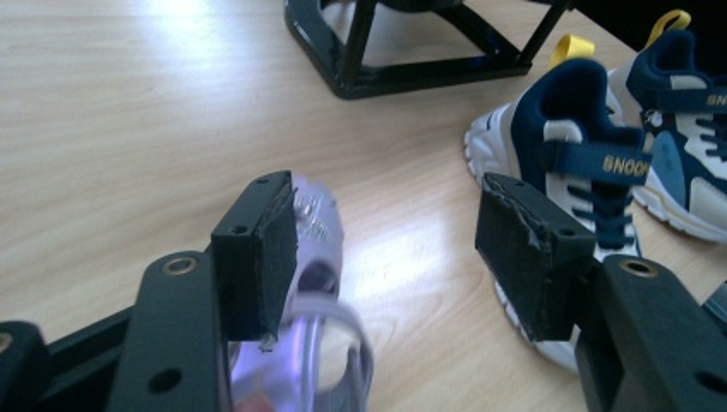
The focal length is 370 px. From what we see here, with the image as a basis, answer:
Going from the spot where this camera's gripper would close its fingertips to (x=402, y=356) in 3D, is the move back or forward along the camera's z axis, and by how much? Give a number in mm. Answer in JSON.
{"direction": "forward", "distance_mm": 96}

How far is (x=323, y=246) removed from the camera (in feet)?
0.600

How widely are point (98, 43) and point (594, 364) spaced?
380mm

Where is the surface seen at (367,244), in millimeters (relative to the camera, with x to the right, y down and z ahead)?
(3, 25, 246)

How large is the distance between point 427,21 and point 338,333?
0.413m

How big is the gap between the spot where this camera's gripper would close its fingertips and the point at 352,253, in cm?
13.2

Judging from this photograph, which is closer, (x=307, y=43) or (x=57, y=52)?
(x=57, y=52)

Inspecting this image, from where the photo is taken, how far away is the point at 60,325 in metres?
0.176

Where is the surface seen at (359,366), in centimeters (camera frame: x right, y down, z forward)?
(-0.2, 8.5, 19.7)

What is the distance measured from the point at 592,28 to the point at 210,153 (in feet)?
2.145

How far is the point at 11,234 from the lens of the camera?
19.6 cm

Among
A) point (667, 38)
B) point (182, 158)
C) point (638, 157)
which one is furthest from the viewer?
point (667, 38)

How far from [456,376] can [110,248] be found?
0.675 feet

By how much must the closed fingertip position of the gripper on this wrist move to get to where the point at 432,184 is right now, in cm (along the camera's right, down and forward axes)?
(4.5, -1.9, 18.4)

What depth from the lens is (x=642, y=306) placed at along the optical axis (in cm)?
6.1

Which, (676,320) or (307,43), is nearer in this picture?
(676,320)

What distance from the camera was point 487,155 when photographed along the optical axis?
0.298m

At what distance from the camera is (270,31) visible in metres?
0.369

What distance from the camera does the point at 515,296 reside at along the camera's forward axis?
90 millimetres

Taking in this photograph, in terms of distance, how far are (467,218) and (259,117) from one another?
0.179 m

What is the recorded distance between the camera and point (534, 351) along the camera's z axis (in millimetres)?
230

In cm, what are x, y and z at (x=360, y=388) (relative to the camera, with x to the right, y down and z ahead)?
(-0.1, 9.4, 19.0)

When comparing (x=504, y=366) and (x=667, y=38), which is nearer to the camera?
(x=504, y=366)

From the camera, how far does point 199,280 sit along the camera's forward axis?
0.068 m

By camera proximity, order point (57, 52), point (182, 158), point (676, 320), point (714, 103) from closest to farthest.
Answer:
point (676, 320), point (182, 158), point (57, 52), point (714, 103)

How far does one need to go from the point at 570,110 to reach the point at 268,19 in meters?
0.298

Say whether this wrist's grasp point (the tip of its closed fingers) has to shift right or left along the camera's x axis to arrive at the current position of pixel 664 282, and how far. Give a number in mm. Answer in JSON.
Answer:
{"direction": "right", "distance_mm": 44}
